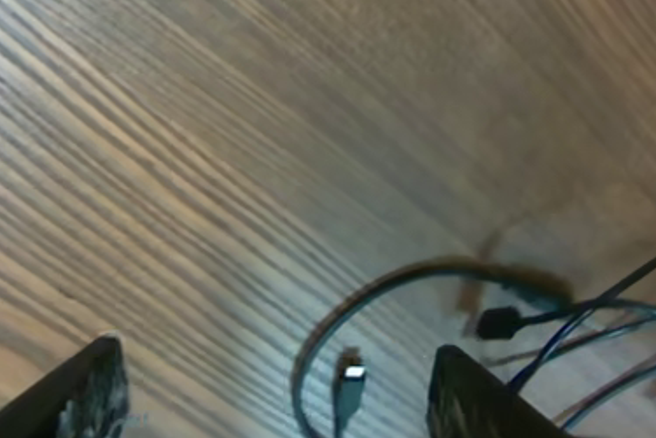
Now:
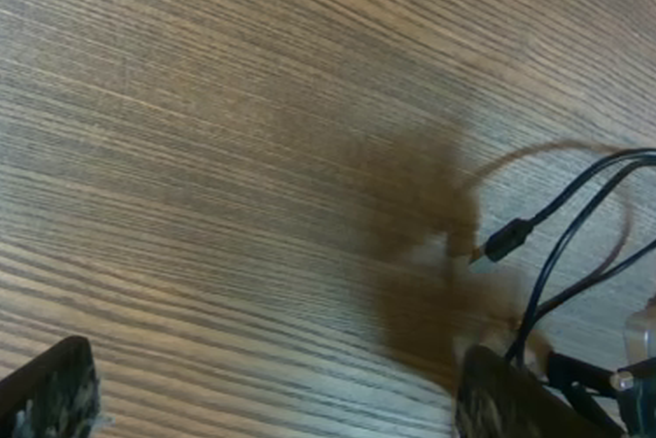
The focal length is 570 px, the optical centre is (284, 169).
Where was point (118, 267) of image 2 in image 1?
[209, 149]
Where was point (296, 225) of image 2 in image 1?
[395, 173]
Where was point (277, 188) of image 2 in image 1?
[394, 129]
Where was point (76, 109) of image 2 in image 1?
out of view
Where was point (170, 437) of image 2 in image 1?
[186, 333]
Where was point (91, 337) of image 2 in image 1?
[155, 209]
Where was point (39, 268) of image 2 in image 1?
[133, 121]
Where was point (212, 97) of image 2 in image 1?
[376, 11]
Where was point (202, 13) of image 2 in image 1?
out of view
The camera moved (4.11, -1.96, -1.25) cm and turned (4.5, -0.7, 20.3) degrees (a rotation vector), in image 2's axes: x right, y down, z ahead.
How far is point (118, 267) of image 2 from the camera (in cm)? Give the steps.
Match in image 1: (209, 149)
Lens distortion: small
Without the rotation = (209, 149) rotated by (-4.5, 0.7, -20.3) degrees = (221, 219)
Disparity in x = 221 − 118 = 103 px
Pixels from centre = 221 − 284 = -63 px
Depth = (focal length × move right − pixels from centre × move ahead) / disparity = (570 × 4.11 − (-63) × (-1.25)) / 103 = (2342.7 − 78.75) / 103 = 2263.95 / 103 = 22.0 cm
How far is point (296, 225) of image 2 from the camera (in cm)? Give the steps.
Match in image 1: (395, 173)
Lens distortion: small
Without the rotation = (395, 173) rotated by (-4.5, 0.7, -20.3) degrees = (405, 177)
Disparity in x = 405 − 296 = 109 px
Pixels from centre = 405 − 284 = 121 px
Depth = (focal length × move right − pixels from centre × move ahead) / disparity = (570 × 4.11 − 121 × (-1.25)) / 109 = (2342.7 − (-151.25)) / 109 = 2493.95 / 109 = 22.9 cm
